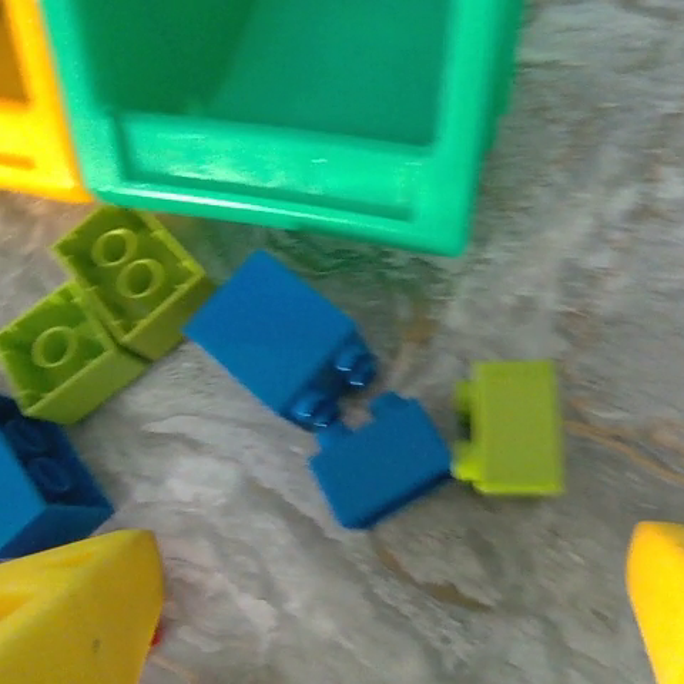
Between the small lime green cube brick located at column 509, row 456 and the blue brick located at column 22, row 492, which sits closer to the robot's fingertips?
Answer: the small lime green cube brick
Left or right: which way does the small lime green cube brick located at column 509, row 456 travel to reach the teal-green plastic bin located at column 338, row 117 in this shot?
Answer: left
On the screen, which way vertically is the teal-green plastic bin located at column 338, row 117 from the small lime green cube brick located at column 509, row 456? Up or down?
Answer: up
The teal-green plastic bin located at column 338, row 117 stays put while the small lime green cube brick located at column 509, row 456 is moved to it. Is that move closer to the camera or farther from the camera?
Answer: farther
